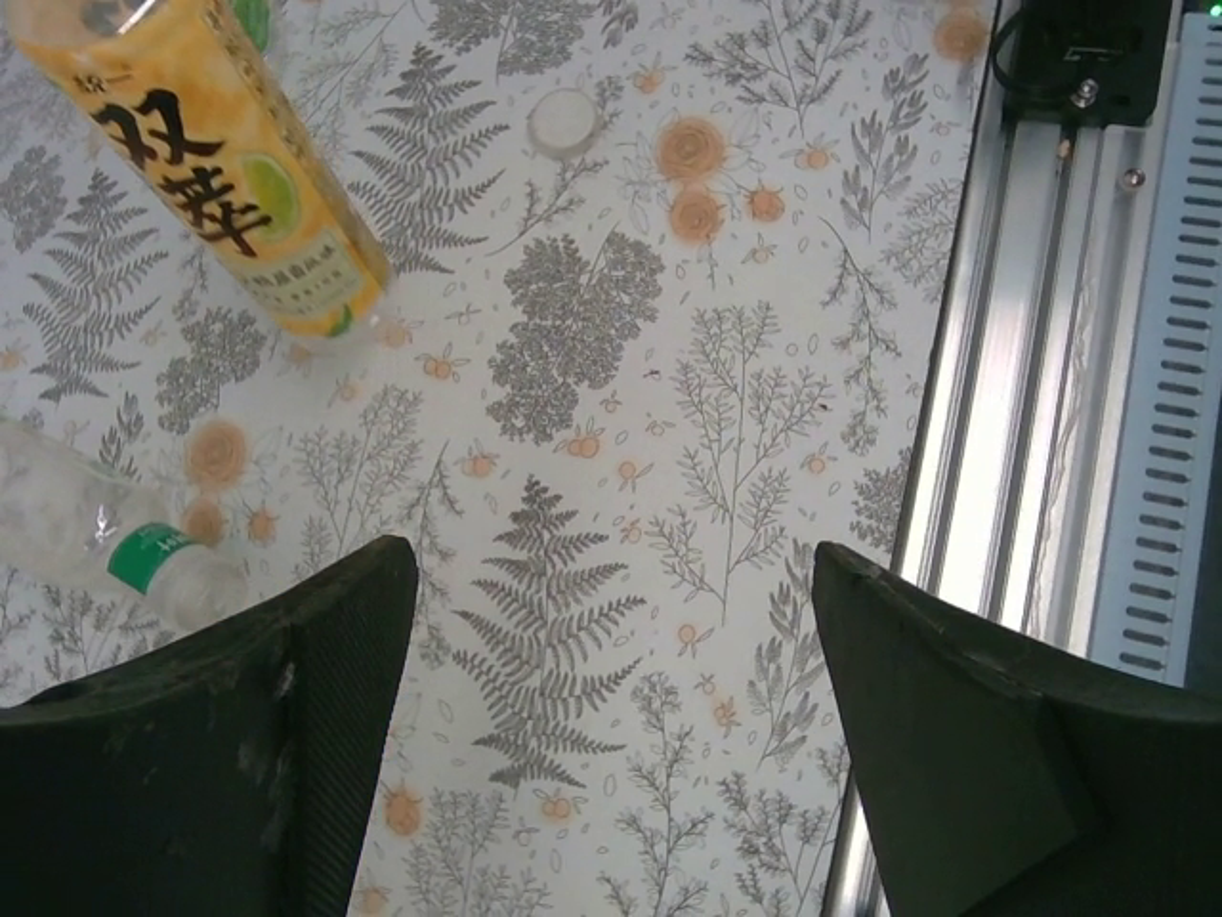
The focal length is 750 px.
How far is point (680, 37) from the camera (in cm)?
43.8
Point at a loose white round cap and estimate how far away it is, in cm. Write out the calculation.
Pixel: (564, 119)
Opposite edges: (546, 153), (581, 91)
Size in pixels = sqrt((581 - 546)**2 + (153 - 91)**2) = 71 px
Physical size ~ 4.3 cm
Depth = focal length * physical size / size in pixels = 750 * 4.3 / 71 = 45.4 cm
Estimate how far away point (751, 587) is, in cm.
37.5
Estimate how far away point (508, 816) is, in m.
0.374
